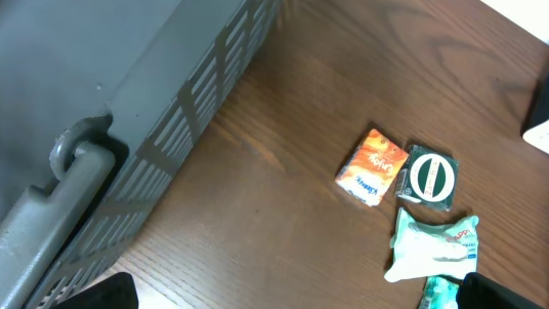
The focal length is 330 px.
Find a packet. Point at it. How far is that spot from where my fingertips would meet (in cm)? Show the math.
Where the fingertips would meet: at (291, 293), depth ≈ 9.5 cm
Packet: at (436, 249), depth ≈ 36.6 cm
Ahead = object depth - fingertip depth = 36.6 - 9.5 = 27.1 cm
Right of the fingertips ≈ 15.8 cm
Down from the fingertips ≈ 4.9 cm
Distance = sqrt(ahead^2 + right^2 + down^2) = sqrt(27.1^2 + 15.8^2 + 4.9^2) = 31.7 cm
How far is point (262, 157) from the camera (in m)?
0.38
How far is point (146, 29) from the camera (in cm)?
36.1
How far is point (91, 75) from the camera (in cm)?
34.5
